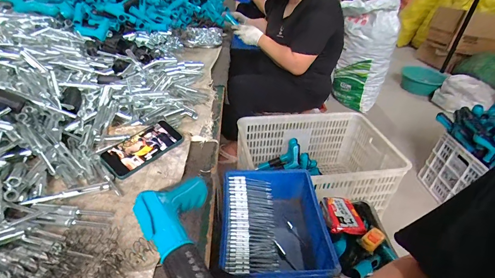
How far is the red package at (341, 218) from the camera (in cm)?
79.1
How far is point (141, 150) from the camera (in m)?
0.57
